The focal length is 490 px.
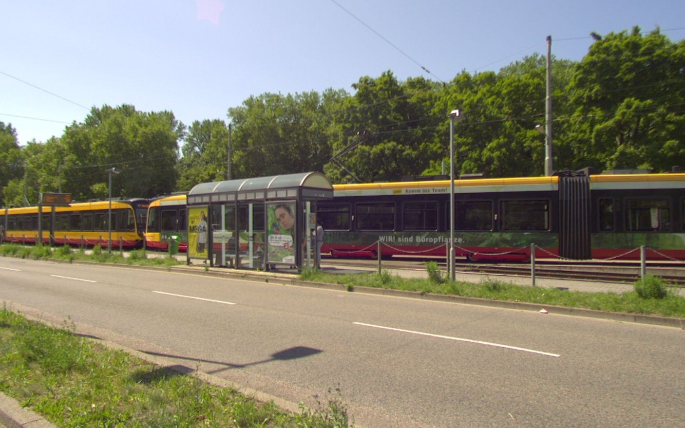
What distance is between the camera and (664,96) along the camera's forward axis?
3555 centimetres

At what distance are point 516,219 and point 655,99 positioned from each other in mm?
23855

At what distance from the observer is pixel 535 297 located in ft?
32.1

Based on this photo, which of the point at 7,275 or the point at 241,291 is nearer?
the point at 241,291

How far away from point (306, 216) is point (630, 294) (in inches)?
324

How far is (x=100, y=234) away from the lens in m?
33.2

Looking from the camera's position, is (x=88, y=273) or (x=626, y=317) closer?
(x=626, y=317)

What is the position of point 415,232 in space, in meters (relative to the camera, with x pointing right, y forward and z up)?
(3.03, 20.44, -0.77)

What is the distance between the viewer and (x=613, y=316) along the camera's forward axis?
870cm

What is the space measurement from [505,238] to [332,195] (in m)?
7.69

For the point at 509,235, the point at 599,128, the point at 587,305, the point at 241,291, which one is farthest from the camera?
the point at 599,128

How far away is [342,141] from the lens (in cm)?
4648

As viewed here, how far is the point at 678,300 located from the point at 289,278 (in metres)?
8.73

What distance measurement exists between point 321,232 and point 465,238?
6993 millimetres

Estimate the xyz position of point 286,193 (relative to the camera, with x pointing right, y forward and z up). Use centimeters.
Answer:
(-167, 1440, 59)

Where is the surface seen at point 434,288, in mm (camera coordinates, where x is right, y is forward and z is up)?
(2056, 11125, -1625)

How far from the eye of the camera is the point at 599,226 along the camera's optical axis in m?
18.1

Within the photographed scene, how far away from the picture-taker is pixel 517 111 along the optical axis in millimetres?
40706

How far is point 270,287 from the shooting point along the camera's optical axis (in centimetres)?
1296

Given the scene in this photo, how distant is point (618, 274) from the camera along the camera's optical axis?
16.2m

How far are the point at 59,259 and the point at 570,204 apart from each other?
74.4 ft

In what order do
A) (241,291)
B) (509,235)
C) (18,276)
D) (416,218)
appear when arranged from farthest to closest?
(416,218)
(509,235)
(18,276)
(241,291)

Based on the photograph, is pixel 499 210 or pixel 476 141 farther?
pixel 476 141
